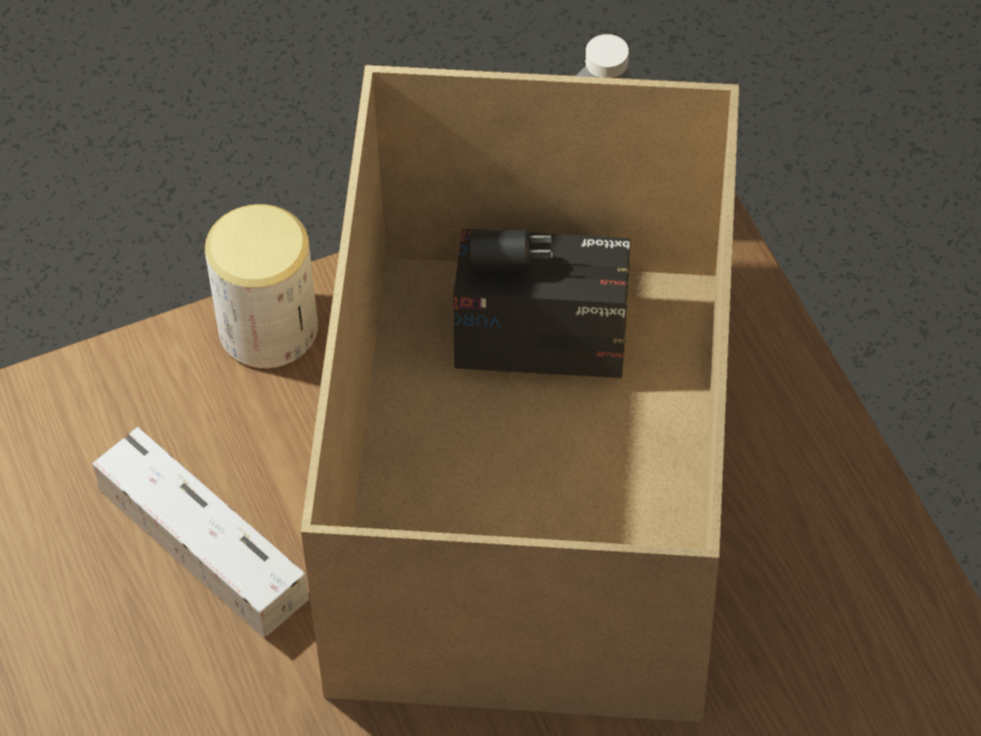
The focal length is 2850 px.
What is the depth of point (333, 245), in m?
3.05
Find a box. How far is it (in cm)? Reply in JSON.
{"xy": [546, 310], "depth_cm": 204.2}
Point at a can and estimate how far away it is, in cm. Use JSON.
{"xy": [262, 286], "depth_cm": 202.5}
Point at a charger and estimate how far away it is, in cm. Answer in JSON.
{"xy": [504, 251], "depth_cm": 202.9}
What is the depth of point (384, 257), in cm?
215.0
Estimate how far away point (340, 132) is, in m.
3.13
